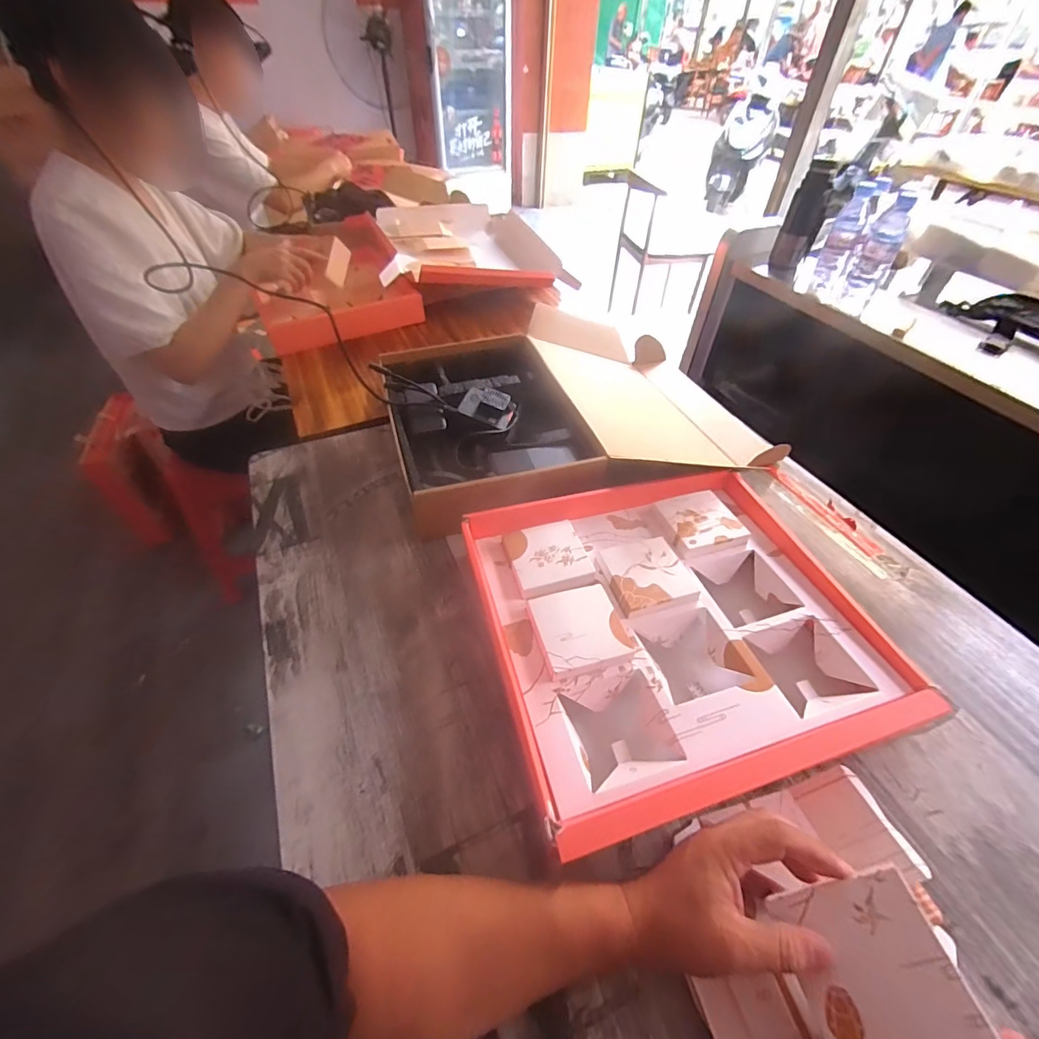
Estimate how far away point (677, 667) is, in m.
0.48
